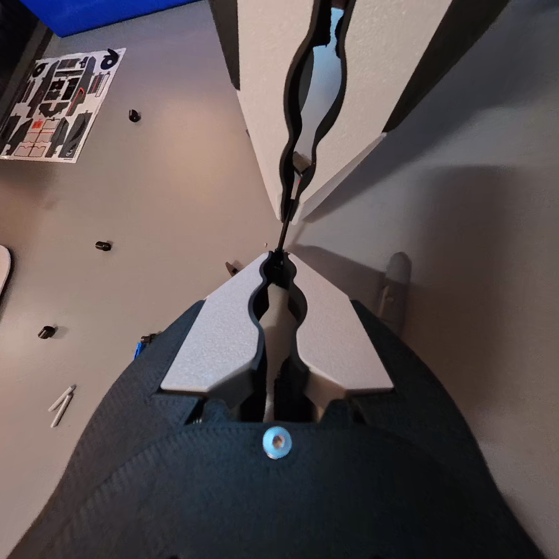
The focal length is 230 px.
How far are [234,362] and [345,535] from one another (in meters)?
0.043

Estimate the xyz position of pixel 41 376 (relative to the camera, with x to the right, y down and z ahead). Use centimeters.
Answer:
(-18.9, 7.7, 18.6)

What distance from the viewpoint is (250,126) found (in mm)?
100

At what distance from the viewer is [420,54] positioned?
7.1 cm

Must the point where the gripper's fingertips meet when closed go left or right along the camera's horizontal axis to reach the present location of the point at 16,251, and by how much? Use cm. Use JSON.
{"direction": "left", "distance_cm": 25.9}

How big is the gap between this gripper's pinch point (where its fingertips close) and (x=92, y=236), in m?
0.177

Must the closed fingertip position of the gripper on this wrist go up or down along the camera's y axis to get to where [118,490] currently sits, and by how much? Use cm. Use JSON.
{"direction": "down", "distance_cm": 5.4}

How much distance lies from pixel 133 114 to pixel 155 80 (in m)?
0.048

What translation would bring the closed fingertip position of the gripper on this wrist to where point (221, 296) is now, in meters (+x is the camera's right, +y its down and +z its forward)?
(-0.024, 0.023, -0.055)

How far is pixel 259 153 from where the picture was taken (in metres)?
0.108

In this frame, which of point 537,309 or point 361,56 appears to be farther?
point 537,309

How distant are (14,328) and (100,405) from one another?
23.8 centimetres

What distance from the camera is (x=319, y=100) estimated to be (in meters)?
0.181

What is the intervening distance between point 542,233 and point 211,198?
207 millimetres

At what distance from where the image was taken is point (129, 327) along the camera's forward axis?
0.578 feet

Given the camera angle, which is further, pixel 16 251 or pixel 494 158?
pixel 16 251

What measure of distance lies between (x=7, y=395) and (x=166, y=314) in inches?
6.11

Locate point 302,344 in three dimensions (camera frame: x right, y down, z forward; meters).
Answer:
(0.008, 0.021, 0.076)

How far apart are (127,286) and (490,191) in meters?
0.254

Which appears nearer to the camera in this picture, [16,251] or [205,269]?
[205,269]

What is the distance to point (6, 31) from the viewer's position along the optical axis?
0.308m

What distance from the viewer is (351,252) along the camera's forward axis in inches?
5.83

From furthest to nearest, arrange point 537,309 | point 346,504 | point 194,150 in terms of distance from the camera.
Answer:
point 194,150 → point 537,309 → point 346,504

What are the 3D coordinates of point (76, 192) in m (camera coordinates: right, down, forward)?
(-0.198, -0.085, 0.228)

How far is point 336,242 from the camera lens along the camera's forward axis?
5.98 inches

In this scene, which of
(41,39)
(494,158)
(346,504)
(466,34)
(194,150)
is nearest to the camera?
(346,504)

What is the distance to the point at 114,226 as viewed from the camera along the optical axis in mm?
205
